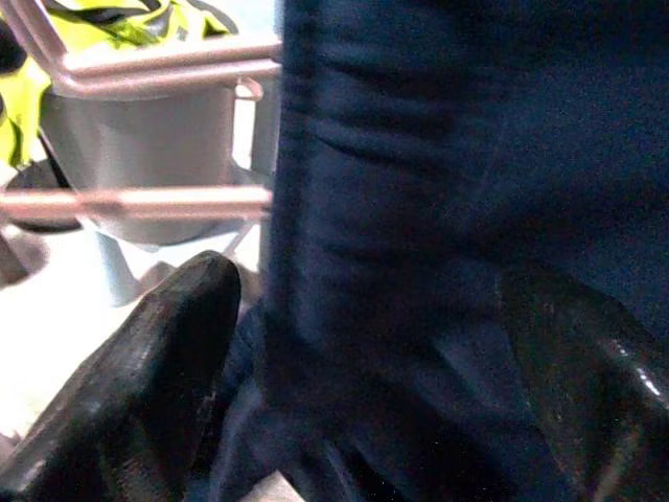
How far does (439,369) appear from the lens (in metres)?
0.12

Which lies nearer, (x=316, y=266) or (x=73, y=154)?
(x=316, y=266)

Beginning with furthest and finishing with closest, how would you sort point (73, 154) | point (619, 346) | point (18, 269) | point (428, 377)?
point (18, 269) > point (73, 154) > point (428, 377) > point (619, 346)

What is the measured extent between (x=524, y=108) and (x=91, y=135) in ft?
1.79

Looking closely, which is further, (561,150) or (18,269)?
(18,269)

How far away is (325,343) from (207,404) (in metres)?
0.03

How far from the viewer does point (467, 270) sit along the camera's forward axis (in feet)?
0.33

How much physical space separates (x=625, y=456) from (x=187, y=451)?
68 millimetres

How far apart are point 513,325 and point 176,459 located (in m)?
0.07

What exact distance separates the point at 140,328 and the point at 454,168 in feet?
0.22

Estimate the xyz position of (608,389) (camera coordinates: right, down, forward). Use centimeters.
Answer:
(4.1, 2.1, 6.4)

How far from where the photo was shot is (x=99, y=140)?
517 millimetres

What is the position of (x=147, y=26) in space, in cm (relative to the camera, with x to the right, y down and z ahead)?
(-20.9, -24.8, 47.6)

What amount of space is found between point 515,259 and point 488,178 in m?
0.02

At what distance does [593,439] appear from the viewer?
0.07 meters

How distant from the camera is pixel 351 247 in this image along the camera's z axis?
3.61 inches

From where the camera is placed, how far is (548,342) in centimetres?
8.0

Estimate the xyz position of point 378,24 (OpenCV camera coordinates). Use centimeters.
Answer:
(0.8, -3.9, 7.5)

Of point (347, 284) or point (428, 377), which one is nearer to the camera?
point (347, 284)

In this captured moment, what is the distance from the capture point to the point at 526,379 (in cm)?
9.0

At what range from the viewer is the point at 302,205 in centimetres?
8.9

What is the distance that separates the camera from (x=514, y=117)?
0.09 m

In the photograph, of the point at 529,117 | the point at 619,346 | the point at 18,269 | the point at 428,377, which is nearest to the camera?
the point at 619,346
